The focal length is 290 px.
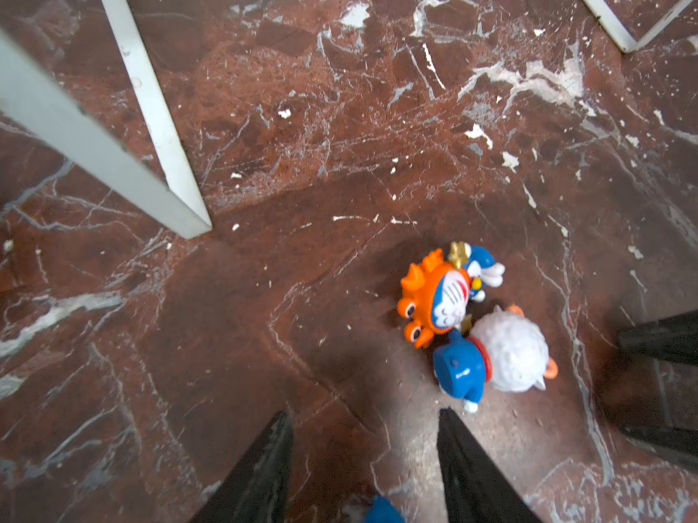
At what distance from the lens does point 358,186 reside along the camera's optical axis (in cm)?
15.4

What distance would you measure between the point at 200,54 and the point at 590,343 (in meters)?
0.252

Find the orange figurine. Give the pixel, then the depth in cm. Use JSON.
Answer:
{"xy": [435, 298], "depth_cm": 11.4}

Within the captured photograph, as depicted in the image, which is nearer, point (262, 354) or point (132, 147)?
point (262, 354)

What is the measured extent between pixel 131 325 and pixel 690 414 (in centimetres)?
26.4

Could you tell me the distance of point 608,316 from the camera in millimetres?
143

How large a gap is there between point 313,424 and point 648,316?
175mm

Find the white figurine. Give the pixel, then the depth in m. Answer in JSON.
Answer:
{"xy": [510, 353], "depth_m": 0.109}

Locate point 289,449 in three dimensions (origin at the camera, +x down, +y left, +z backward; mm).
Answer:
(56, 19, -94)

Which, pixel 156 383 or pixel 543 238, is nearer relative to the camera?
pixel 156 383

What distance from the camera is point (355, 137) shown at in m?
0.160

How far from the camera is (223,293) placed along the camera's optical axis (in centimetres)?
13.9

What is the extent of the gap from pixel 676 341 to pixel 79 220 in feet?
0.885

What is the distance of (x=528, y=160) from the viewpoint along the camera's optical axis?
16.1cm

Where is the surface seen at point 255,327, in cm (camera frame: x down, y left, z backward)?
(2.8, 4.2, -13.6)

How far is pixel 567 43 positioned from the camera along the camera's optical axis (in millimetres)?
182

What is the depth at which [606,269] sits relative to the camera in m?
0.148

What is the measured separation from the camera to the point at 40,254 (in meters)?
0.141
